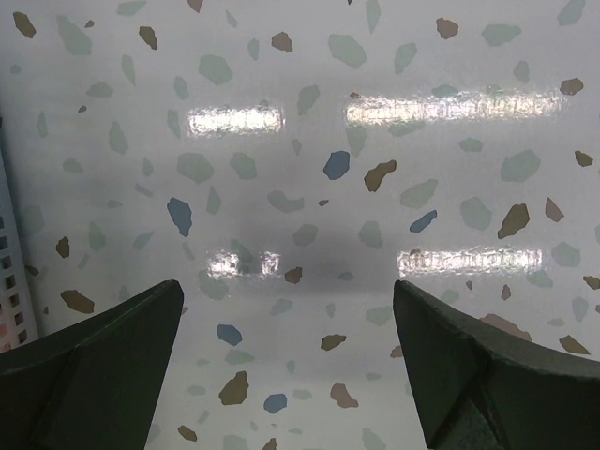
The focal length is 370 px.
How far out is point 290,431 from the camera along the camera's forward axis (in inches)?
8.72

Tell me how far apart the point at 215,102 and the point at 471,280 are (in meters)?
0.163

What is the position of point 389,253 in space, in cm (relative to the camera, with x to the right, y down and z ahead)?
(4.4, 1.4, 19.5)

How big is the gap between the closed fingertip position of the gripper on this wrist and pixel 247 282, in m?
0.061

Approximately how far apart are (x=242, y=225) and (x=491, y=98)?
0.141 m

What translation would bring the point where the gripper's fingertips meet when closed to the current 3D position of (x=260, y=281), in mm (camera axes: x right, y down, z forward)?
(-17, 5, 55)

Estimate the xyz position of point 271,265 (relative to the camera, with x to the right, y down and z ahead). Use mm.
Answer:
(-19, 21, 201)

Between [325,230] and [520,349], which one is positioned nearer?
[520,349]

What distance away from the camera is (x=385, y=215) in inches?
7.52

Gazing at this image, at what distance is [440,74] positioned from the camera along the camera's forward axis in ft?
0.575

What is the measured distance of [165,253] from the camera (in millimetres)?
204

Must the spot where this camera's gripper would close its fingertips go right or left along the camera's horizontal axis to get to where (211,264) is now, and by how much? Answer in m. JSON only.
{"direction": "left", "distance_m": 0.045}

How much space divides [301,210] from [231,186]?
0.039 m

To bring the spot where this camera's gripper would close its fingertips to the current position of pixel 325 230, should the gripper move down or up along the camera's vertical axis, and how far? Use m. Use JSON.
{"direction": "up", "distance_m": 0.023}

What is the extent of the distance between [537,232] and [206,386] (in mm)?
205

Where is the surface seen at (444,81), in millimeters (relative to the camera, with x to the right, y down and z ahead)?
(67, -71, 176)

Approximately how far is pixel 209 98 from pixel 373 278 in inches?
5.02

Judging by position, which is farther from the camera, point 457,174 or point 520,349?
point 457,174

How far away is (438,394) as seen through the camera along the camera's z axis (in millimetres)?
100

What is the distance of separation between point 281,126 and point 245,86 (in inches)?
1.05

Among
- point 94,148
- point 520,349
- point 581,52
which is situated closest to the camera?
point 520,349

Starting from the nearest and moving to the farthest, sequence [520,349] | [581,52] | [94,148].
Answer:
[520,349], [581,52], [94,148]

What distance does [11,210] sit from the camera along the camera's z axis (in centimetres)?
19.4

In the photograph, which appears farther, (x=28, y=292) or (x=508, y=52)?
(x=28, y=292)

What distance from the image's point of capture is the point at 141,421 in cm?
11.0

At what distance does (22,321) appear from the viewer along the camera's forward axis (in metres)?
0.195

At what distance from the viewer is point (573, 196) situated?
0.182 m
